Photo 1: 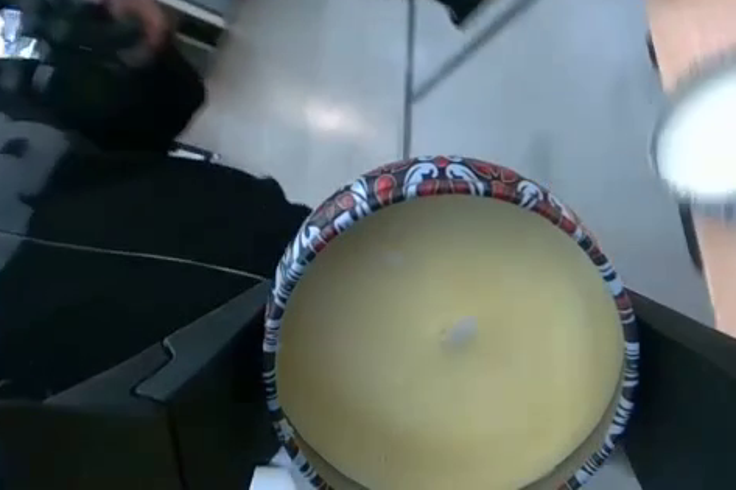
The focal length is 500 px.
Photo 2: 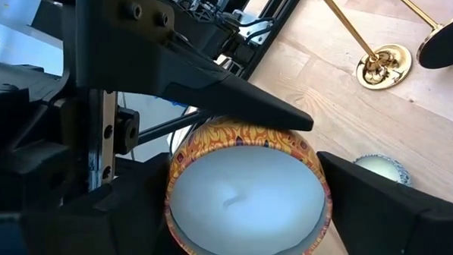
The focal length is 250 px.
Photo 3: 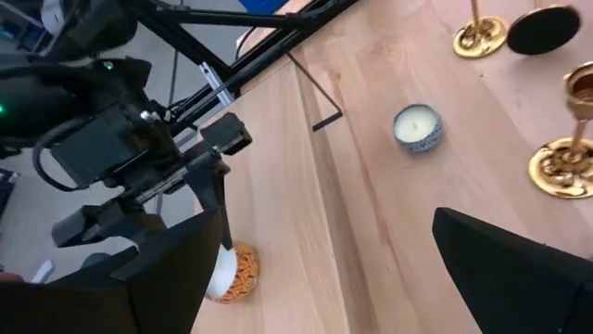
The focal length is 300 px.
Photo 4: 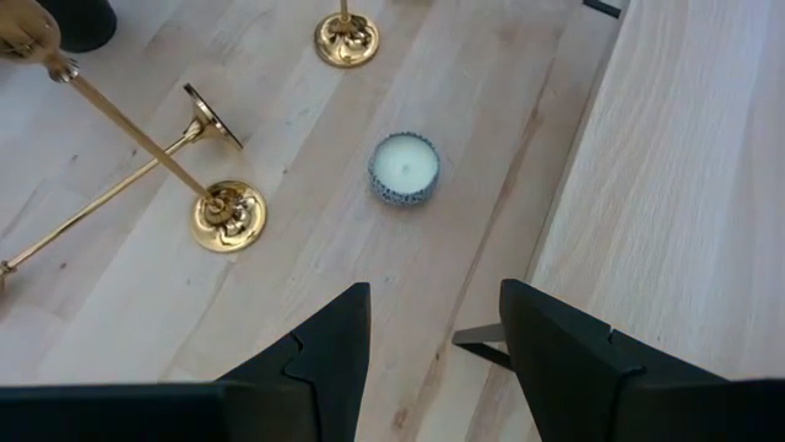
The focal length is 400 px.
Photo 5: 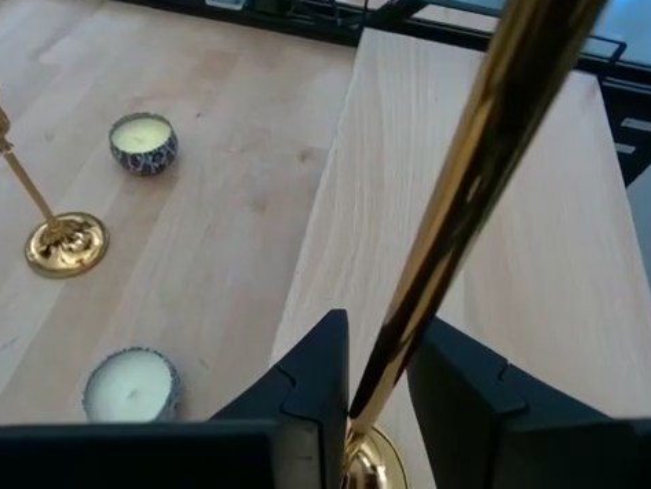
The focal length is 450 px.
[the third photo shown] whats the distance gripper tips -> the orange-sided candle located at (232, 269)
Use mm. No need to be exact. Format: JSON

{"estimate_mm": 208}

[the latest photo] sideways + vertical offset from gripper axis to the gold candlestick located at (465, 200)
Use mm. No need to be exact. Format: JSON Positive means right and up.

{"right_mm": 7, "up_mm": 42}

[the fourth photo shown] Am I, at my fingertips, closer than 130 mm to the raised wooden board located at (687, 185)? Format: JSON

{"estimate": false}

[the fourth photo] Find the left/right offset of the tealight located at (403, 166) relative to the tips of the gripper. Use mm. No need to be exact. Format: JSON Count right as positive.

{"right_mm": -5}

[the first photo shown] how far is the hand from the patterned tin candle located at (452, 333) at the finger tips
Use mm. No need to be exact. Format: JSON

{"estimate_mm": 19}

